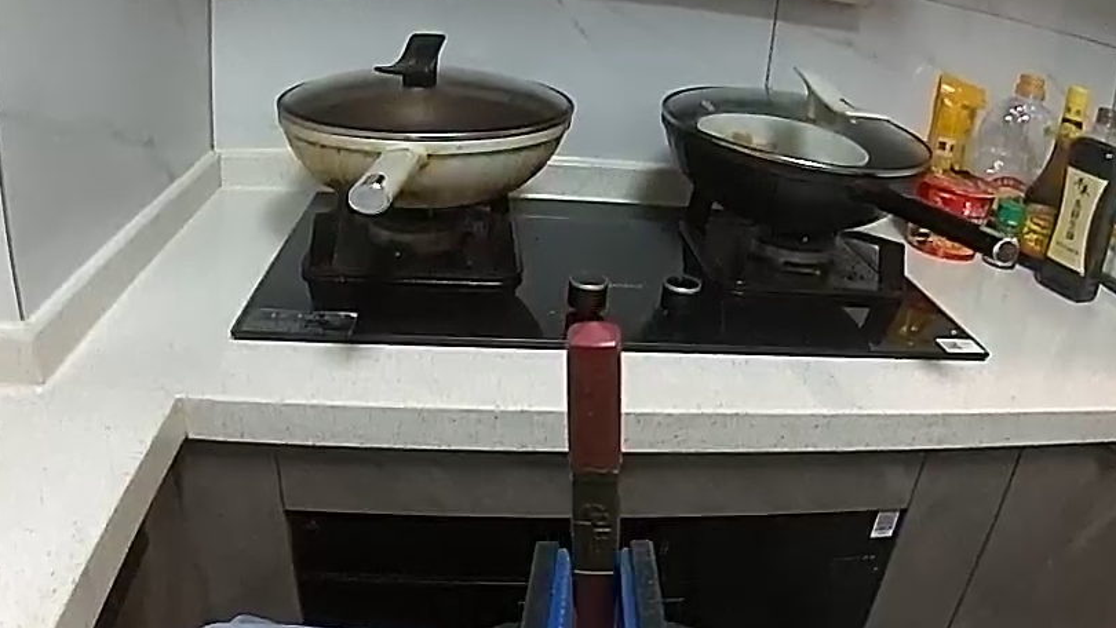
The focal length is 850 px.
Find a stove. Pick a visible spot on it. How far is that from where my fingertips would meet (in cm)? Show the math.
Where the fingertips would meet: pixel (590, 564), depth: about 13.1 cm
Stove: pixel (747, 299), depth: about 90.9 cm
Forward = object depth - fingertip depth = 90.9 - 13.1 = 77.8 cm
Right of the fingertips: about 16.8 cm
Down from the fingertips: about -8.3 cm
Distance = sqrt(forward^2 + right^2 + down^2) = sqrt(77.8^2 + 16.8^2 + (-8.3)^2) = 80.0 cm
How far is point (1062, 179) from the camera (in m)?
1.050
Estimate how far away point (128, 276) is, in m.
0.804
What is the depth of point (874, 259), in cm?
100.7
